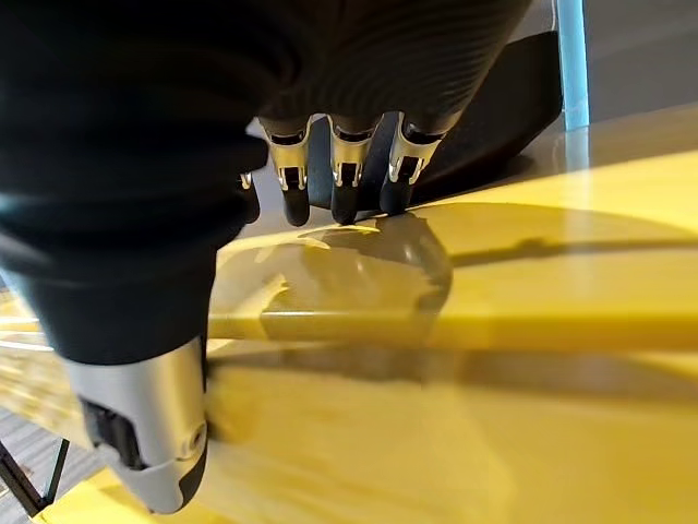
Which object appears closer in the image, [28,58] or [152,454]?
[28,58]

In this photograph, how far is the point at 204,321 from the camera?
0.075m

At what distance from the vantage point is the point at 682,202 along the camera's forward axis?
8.8cm

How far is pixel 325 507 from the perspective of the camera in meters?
0.096

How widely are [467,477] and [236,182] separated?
0.074 meters

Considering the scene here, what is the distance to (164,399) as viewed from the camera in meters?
0.075

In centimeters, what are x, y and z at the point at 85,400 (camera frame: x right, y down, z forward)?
(-5.2, 2.6, 7.2)

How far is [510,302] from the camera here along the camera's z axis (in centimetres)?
6.2

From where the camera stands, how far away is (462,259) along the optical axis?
0.280ft

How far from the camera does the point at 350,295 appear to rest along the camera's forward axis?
8.1 centimetres

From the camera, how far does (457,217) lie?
0.426ft

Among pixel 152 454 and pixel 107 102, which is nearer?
pixel 107 102

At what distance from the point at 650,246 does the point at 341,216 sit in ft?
0.399

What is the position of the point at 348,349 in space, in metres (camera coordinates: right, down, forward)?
(0.003, 0.015, 0.074)

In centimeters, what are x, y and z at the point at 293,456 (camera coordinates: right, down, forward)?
(-1.1, 4.9, 9.4)

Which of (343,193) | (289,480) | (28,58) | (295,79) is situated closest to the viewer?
(28,58)

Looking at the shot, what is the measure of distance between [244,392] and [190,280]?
0.133ft

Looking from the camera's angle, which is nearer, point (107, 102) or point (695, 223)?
point (107, 102)

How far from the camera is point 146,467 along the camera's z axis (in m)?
0.082

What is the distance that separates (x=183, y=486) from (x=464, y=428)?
71 millimetres

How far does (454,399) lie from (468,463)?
0.015 meters

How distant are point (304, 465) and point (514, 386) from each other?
0.060 meters

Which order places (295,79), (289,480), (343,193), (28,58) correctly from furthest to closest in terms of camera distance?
(343,193) > (289,480) > (295,79) > (28,58)
